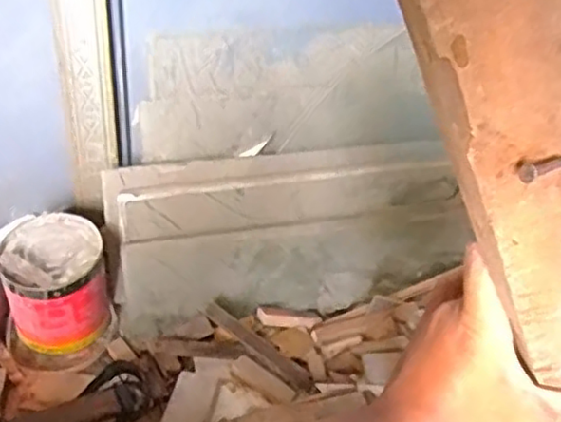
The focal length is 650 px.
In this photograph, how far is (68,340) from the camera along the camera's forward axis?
0.98 metres

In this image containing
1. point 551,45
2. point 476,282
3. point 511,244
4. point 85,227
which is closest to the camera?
point 551,45

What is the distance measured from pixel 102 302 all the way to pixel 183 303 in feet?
0.43

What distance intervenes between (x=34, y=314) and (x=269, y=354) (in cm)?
35.1

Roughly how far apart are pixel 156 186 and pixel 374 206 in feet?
1.22

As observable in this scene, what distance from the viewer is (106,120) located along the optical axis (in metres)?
1.01

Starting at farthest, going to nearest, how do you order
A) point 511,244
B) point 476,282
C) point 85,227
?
point 85,227 → point 476,282 → point 511,244

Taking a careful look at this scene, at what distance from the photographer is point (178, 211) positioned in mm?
1045

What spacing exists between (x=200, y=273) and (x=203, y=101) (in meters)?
0.28

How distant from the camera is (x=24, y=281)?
2.951 feet

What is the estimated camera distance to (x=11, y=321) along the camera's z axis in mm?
974

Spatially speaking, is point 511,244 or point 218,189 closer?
point 511,244

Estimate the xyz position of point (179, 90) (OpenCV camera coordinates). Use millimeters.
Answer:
(-161, -192, 1031)

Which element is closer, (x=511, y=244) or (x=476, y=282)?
(x=511, y=244)

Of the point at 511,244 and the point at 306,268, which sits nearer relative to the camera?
the point at 511,244

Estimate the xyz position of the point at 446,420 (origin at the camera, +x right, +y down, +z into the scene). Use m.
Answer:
(0.086, 0.109, 0.356)

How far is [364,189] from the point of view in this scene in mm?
1117

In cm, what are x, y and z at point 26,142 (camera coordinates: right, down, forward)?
(-42.5, -11.4, 106.1)

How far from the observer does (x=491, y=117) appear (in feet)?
0.80

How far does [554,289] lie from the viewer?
0.32 m

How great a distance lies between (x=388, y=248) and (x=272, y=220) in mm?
201

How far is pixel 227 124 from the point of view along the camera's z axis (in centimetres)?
102.0

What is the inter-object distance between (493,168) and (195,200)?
82.2 cm
